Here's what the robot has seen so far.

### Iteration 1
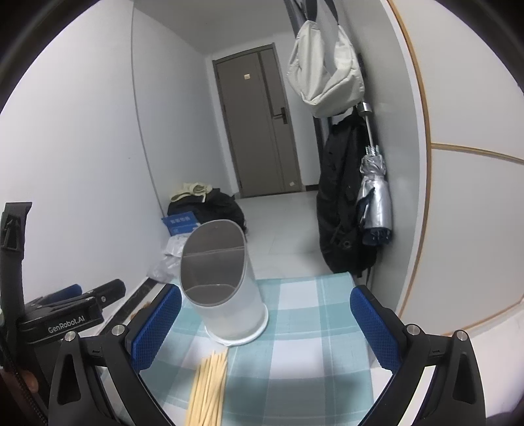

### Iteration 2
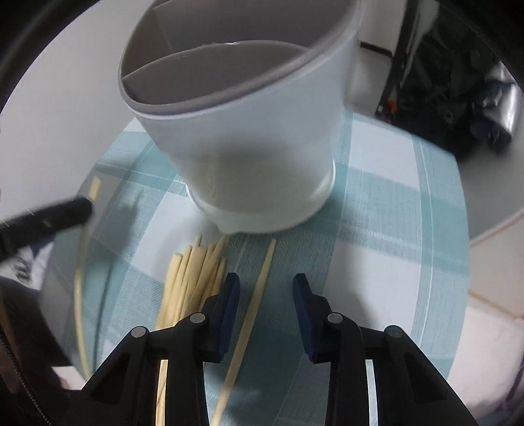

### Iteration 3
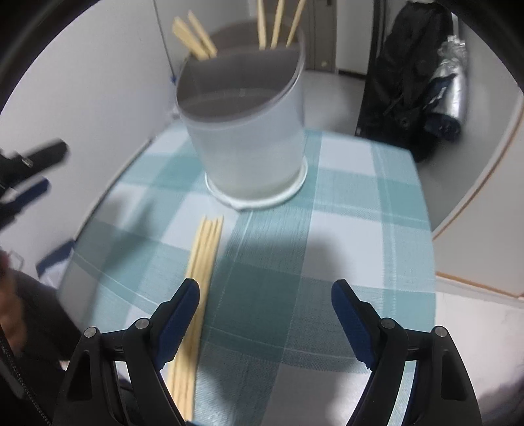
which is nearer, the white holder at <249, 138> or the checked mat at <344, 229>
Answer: The white holder
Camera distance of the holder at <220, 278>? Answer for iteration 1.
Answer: About 29.4 centimetres
